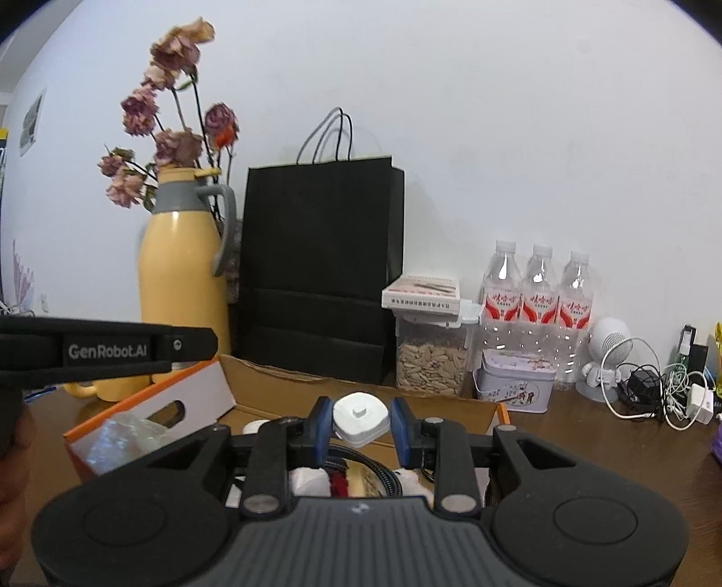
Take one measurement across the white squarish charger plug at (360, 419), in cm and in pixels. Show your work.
Physical size ≈ 2.2 cm
Opposite edges: (347, 394), (372, 441)
Size in pixels = √((372 - 347)² + (441 - 394)²) = 53 px
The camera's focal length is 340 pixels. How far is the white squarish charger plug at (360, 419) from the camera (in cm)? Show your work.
Depth = focal length × physical size / size in pixels = 340 × 2.2 / 53 = 14.1 cm
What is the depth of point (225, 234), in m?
0.40
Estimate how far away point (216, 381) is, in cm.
37.0
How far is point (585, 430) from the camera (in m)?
0.36
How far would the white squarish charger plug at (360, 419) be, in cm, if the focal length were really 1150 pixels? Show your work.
Depth = focal length × physical size / size in pixels = 1150 × 2.2 / 53 = 47.7 cm
